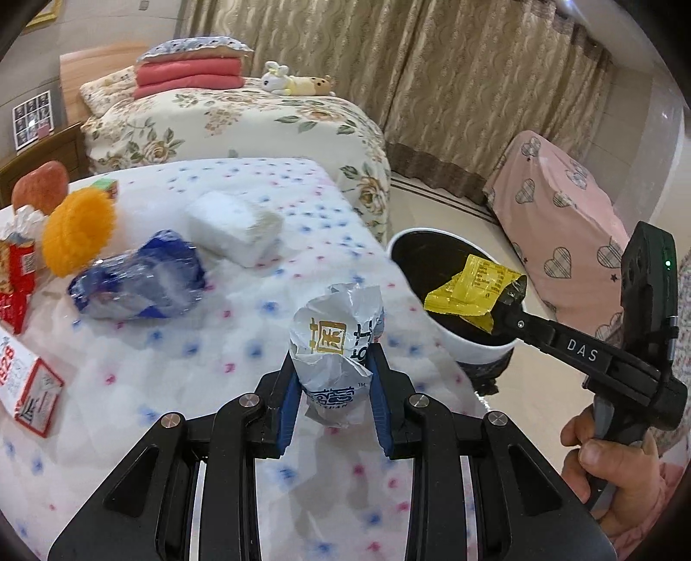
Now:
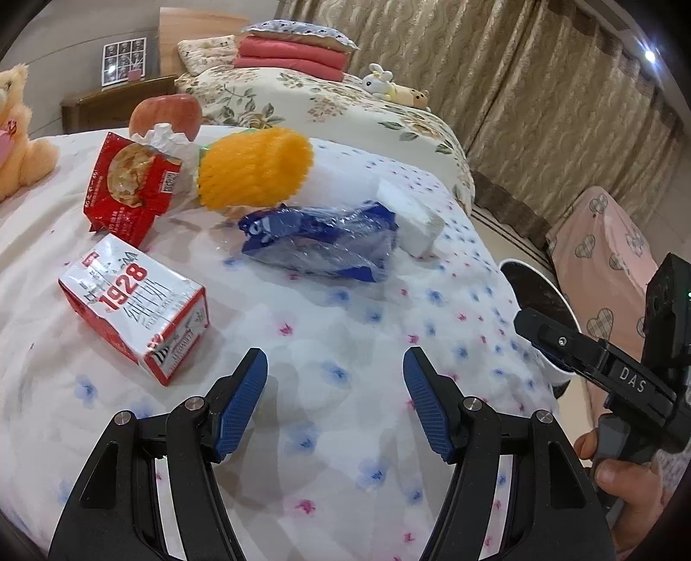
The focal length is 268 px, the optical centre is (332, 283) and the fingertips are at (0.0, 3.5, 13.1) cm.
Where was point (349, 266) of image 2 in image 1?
[141, 308]
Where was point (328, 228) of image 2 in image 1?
[112, 278]
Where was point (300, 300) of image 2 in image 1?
[122, 347]
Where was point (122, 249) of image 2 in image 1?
[1, 335]
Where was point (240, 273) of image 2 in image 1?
[82, 332]
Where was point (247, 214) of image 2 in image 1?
[74, 277]
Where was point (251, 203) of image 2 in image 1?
[73, 268]
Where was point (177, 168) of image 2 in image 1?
[31, 248]
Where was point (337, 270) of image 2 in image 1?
[136, 314]
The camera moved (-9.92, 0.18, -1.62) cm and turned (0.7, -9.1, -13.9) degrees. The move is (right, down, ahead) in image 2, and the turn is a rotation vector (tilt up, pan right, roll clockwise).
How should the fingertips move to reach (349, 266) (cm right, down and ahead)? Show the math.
Match in image 1: (141, 308)
Lens distortion: too large to triangulate
Estimated depth ≈ 15.7 cm
Right of the camera = (x − centre x) × depth / focal length = (349 − 332) × 15.7 / 268 = 1.0 cm
Down from the camera = (y − centre y) × depth / focal length = (266 − 283) × 15.7 / 268 = -1.0 cm
From the fingertips = (right, down, depth) − fingertips = (1.0, -1.0, 15.7) − (0.0, 3.5, 13.1) = (1.0, -4.5, 2.6) cm
Is that point where the fingertips would close? no
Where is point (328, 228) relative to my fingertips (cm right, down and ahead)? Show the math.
Match in image 1: (112, 278)
Lens distortion: too large to triangulate
Estimated depth ≈ 14.7 cm
Right of the camera = (x − centre x) × depth / focal length = (328 − 332) × 14.7 / 268 = -0.2 cm
Down from the camera = (y − centre y) × depth / focal length = (228 − 283) × 14.7 / 268 = -3.0 cm
From the fingertips = (right, down, depth) − fingertips = (-0.2, -3.0, 14.7) − (0.0, 3.5, 13.1) = (-0.2, -6.5, 1.6) cm
Is that point where the fingertips would close? no
